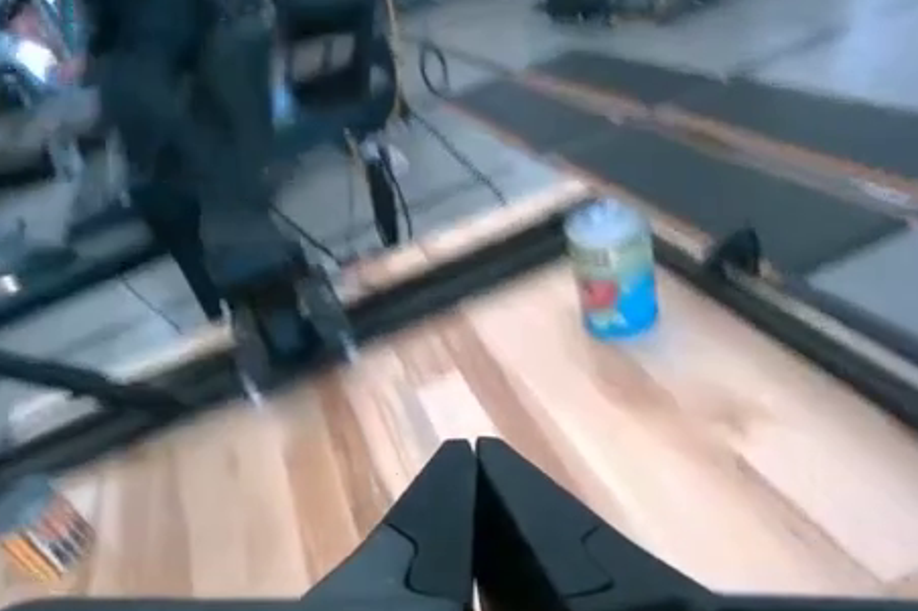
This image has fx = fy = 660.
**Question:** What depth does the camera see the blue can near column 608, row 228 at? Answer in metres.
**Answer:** 0.539 metres

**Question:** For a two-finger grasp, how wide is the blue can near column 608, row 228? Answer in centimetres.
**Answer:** 6.0 centimetres

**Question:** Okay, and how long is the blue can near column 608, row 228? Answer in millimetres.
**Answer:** 121 millimetres

